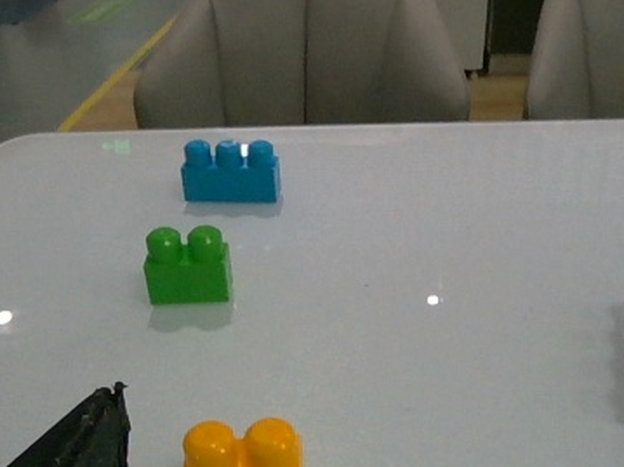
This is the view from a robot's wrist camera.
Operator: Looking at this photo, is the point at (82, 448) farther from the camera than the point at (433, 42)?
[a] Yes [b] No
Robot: [b] No
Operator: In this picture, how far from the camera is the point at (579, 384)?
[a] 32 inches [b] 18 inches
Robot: [b] 18 inches
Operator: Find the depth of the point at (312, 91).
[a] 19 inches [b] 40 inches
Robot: [b] 40 inches
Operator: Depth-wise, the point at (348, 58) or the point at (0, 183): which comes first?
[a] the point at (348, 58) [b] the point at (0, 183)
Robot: [b] the point at (0, 183)
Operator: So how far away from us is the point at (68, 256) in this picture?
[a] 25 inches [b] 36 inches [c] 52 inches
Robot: [a] 25 inches
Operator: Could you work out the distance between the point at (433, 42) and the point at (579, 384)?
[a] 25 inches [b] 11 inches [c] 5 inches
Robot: [a] 25 inches
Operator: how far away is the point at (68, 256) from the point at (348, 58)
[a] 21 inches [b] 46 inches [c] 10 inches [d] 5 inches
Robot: [a] 21 inches
